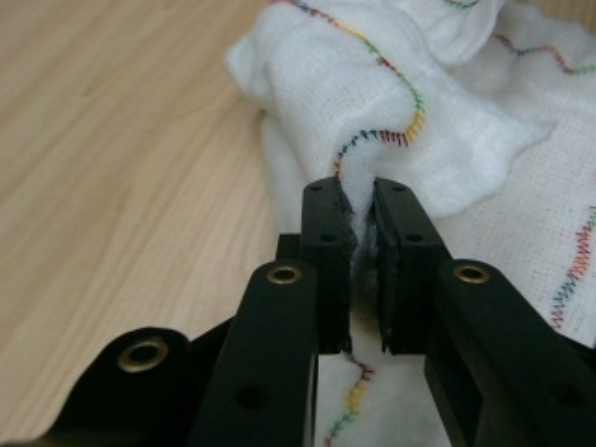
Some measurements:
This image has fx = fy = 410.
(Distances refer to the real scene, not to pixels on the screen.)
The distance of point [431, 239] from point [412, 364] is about 59 mm.
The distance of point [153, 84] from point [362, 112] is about 154 mm.
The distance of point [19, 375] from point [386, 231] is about 154 mm.
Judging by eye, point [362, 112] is 112 mm from the camera.
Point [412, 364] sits 124 mm from the camera.
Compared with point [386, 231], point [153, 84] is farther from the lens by 131 mm.
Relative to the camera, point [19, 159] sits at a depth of 215 mm.
